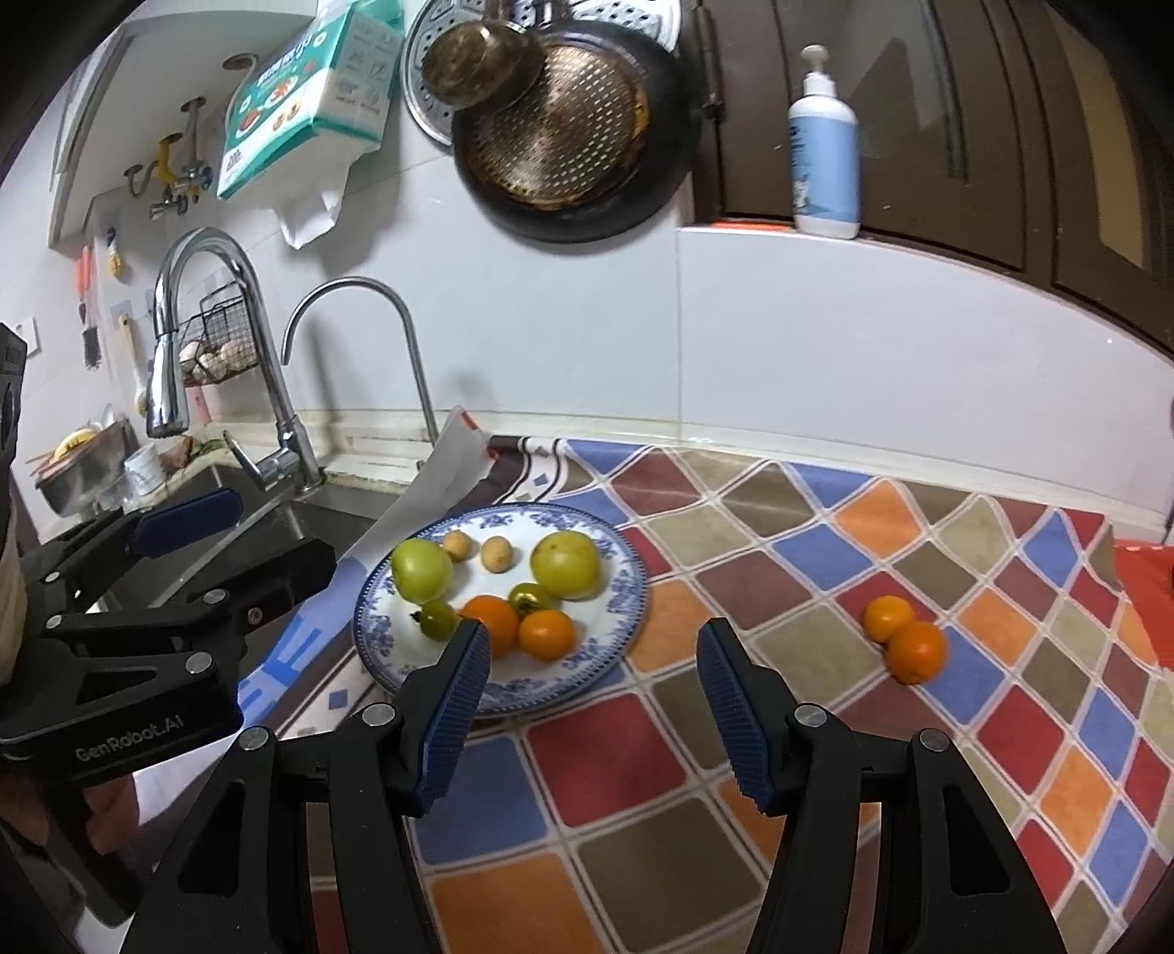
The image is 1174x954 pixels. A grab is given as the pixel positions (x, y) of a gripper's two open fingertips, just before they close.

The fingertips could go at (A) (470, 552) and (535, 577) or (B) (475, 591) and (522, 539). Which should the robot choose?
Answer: B

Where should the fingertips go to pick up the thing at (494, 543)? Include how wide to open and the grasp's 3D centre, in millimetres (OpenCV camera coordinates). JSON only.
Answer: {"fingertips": [[472, 569], [527, 556]], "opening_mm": 45, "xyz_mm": [-75, 46, 354]}

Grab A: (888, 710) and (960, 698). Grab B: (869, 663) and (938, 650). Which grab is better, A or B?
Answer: B

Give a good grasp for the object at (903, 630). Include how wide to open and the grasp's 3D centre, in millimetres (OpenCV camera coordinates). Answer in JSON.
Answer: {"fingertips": [[861, 605], [933, 696]], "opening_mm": 89, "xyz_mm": [200, 95, 240]}

